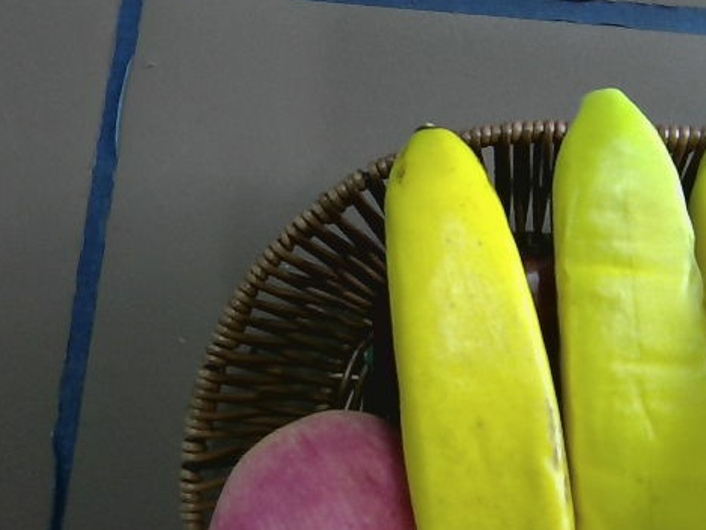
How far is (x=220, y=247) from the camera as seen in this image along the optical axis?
27.9cm

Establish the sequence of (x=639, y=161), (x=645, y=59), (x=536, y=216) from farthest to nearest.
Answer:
1. (x=645, y=59)
2. (x=536, y=216)
3. (x=639, y=161)

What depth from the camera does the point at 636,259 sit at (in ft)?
0.532

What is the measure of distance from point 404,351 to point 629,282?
56mm

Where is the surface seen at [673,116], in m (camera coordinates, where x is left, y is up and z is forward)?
(-0.120, 0.055, 0.255)

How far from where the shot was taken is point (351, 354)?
259 mm

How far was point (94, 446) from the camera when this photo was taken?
0.286 metres

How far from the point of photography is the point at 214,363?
23.2 cm

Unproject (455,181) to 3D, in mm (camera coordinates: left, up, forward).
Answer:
(-27, 22, 181)

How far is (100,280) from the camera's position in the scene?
287mm

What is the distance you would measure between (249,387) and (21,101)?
158mm

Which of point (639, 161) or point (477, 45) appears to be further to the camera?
point (477, 45)

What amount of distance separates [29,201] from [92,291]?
47 mm

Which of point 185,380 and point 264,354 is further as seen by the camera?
point 185,380

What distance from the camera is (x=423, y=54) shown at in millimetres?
268

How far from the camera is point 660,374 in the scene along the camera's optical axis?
15.9 centimetres

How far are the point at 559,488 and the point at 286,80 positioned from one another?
0.186 metres

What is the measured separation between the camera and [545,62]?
10.30 inches

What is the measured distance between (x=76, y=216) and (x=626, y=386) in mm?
224

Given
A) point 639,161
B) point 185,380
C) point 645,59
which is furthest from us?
point 185,380

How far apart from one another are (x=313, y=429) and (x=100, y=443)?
0.405 ft

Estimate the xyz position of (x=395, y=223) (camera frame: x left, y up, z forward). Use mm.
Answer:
(-11, 11, 185)

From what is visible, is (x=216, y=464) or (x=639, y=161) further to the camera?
(x=216, y=464)
